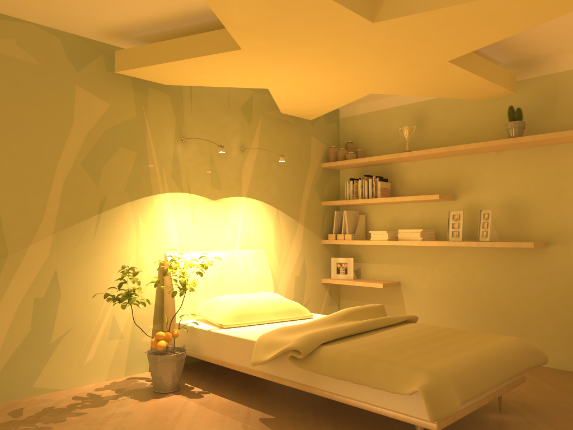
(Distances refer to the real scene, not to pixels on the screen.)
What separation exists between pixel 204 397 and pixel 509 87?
3199 mm

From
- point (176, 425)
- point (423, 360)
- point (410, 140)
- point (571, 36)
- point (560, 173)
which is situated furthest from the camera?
point (410, 140)

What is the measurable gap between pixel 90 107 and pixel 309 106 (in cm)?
180

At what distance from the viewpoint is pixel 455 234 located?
426 centimetres

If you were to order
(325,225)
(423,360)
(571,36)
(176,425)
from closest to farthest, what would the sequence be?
1. (423,360)
2. (176,425)
3. (571,36)
4. (325,225)

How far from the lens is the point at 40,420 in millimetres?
2751

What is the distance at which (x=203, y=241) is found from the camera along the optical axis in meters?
4.11

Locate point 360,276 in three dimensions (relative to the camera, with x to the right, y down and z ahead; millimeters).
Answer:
(767, 644, 5170)

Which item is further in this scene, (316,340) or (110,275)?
(110,275)

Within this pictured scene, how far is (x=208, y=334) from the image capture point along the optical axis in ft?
11.0

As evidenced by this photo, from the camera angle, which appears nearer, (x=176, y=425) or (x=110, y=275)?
(x=176, y=425)

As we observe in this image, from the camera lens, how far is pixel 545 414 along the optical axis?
2856mm

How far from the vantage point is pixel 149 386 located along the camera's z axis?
11.1ft

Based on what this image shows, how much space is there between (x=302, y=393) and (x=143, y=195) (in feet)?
6.01

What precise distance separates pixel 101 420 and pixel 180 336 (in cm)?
92

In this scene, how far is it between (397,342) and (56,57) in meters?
2.84

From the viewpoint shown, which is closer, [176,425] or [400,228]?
[176,425]

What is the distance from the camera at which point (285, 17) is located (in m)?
2.57

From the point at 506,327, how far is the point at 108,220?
129 inches

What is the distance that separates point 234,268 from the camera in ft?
13.7

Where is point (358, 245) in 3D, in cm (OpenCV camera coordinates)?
(75, 32, 520)

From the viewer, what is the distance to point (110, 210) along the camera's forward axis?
11.7 ft

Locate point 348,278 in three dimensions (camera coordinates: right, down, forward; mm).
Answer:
(634, 645, 5041)
